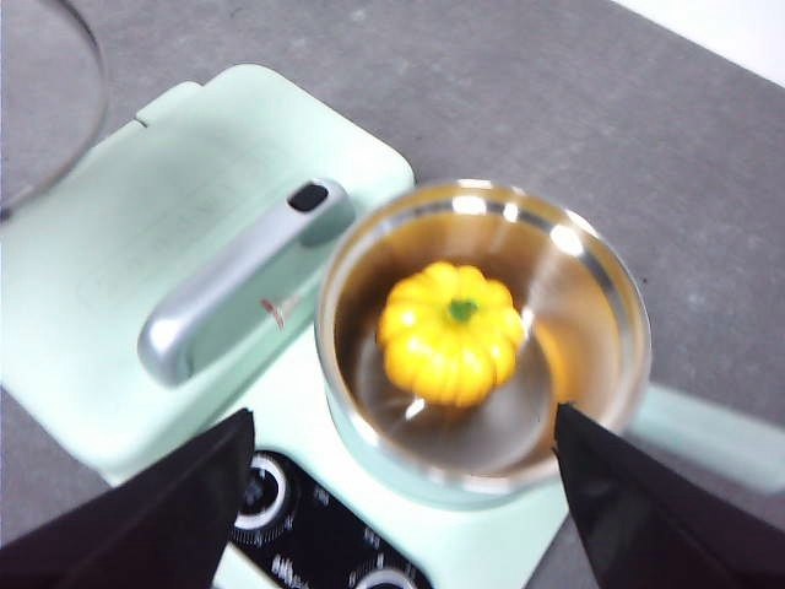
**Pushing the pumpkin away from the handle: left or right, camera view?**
right

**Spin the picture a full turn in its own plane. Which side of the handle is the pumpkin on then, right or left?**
right

